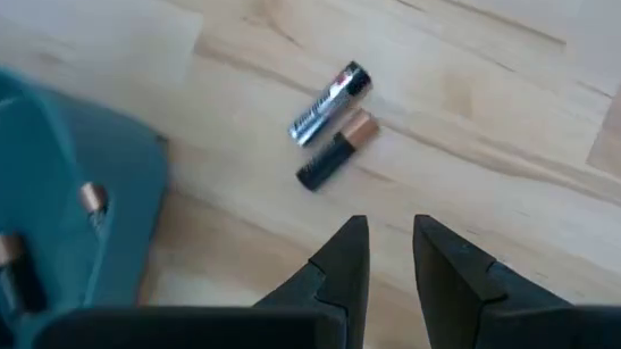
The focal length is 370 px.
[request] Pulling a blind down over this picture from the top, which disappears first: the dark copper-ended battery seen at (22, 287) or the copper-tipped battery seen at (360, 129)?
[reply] the copper-tipped battery
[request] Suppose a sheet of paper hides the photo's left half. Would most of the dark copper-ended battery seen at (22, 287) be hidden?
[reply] yes
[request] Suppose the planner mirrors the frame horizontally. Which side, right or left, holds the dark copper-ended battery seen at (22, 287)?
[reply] right
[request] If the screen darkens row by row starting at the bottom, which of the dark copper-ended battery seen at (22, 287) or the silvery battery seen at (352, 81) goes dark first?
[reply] the dark copper-ended battery
